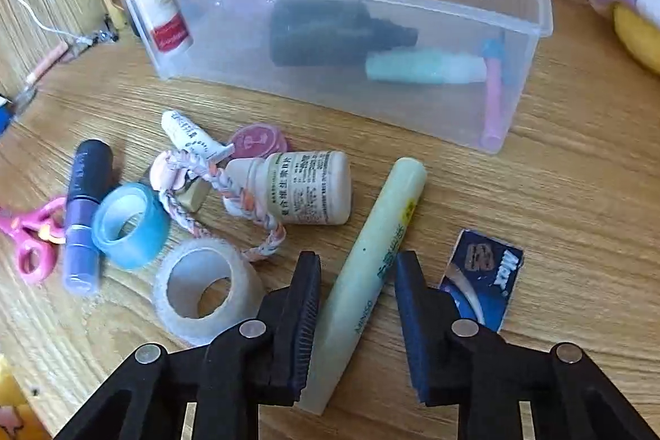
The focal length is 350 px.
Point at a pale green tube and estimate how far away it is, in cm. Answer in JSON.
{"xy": [389, 221], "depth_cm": 12.7}
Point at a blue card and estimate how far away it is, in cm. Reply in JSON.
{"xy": [485, 272], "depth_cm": 11.7}
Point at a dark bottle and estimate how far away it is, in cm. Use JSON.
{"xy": [328, 33], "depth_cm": 15.0}
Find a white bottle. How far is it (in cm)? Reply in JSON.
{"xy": [305, 188], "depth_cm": 12.5}
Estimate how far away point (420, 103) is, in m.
0.161
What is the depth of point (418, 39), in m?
0.133
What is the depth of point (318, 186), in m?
0.125
